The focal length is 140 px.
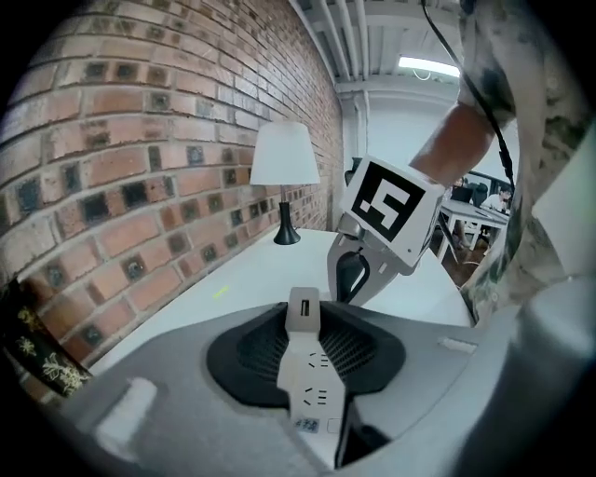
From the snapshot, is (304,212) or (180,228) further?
(304,212)

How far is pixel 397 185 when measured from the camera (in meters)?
0.091

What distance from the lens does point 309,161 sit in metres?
0.355

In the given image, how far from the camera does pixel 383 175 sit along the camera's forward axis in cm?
9.8

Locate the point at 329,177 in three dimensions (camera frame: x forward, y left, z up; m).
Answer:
(1.468, -0.339, 0.642)

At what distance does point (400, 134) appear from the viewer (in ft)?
7.025

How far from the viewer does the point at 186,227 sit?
0.264m

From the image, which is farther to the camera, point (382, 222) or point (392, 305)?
point (392, 305)

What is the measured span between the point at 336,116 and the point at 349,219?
7.685 feet

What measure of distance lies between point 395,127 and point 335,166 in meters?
1.977

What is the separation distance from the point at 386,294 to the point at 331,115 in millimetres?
1958

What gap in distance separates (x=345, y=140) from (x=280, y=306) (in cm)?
336.2

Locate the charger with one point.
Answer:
[304, 368]

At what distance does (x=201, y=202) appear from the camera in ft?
0.952

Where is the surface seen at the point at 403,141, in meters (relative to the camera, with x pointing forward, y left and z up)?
(2.169, -2.168, 1.950)

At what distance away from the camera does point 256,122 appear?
0.392 metres

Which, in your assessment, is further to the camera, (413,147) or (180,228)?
(413,147)

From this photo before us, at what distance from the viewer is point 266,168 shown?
0.326 m
